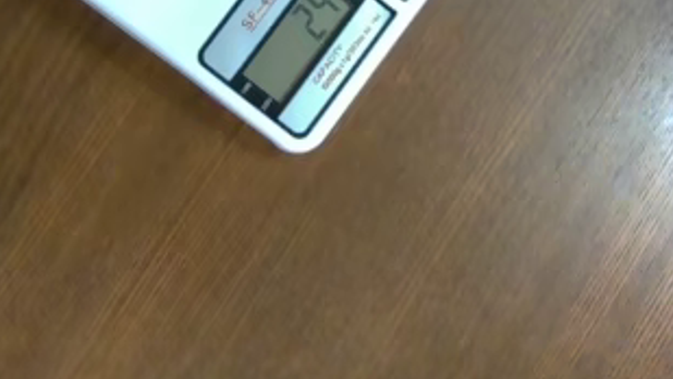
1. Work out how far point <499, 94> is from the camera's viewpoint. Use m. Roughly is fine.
0.32 m from the camera.
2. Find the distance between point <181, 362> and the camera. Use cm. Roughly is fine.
Somewhere near 30 cm.
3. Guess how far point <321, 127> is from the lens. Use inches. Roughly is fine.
Maybe 12 in.
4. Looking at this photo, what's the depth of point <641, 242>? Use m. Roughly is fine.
Point <641, 242> sits about 0.33 m away.
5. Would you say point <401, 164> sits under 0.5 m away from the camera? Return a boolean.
true
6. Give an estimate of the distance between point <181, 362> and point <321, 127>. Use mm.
Roughly 116 mm.
